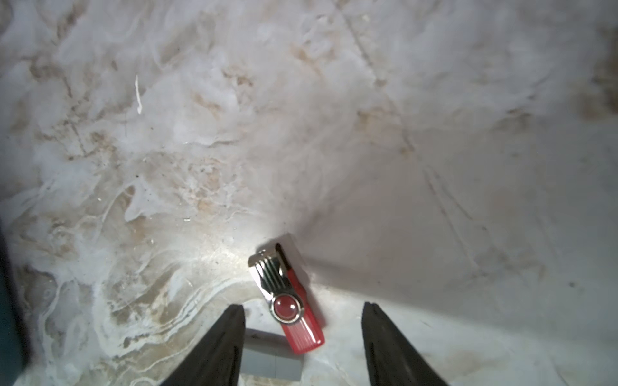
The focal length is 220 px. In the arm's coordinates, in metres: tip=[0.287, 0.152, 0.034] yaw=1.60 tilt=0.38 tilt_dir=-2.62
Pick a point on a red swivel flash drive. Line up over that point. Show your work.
Red swivel flash drive: at (287, 297)
Spot straight below the gripper: (313, 287)
Offset right in the picture ≈ -0.012 m
Offset up in the picture ≈ -0.001 m
Picture right, in the arm's axes = (cos(yaw), sin(yaw)) = (cos(1.60), sin(1.60)) = (-0.029, 1.000)
Picture up, in the arm's axes = (-sin(yaw), cos(yaw)) = (-1.000, -0.029)
Move = offset right × picture right + offset up × picture up = -0.012 × (-0.029, 1.000) + (-0.001) × (-1.000, -0.029) = (0.001, -0.012) m
Goal = tip + move = (0.287, 0.152) + (0.001, -0.012) = (0.288, 0.140) m
Distance to move = √(0.001² + (-0.012)²) = 0.012 m
Lined up to begin with (within 0.02 m)? 0.012 < 0.02, so yes
